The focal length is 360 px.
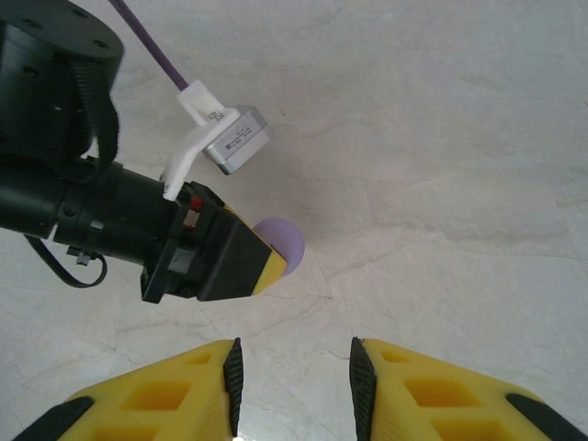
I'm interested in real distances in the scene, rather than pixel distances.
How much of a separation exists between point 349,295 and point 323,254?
4.5 centimetres

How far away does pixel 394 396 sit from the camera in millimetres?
62

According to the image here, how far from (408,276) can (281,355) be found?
13.5 cm

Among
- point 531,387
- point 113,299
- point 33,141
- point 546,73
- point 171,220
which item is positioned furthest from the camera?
point 113,299

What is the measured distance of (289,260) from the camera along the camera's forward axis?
28.3 cm

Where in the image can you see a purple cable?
(152, 50)

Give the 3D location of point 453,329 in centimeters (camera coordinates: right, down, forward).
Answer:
(13.5, 8.9, 29.7)

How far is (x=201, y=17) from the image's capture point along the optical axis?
460mm

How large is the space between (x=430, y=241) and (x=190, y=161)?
0.713 feet

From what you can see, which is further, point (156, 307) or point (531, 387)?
point (156, 307)

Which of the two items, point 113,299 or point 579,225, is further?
point 113,299

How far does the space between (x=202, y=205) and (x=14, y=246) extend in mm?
382

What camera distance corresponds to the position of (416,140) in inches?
13.53

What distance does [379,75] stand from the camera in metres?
0.37

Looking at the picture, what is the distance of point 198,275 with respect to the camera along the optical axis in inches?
8.94

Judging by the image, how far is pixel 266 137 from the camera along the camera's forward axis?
0.739ft

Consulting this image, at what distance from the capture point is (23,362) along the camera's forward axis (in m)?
0.41

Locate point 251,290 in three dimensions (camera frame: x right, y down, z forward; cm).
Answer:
(-2.6, 4.7, 24.8)
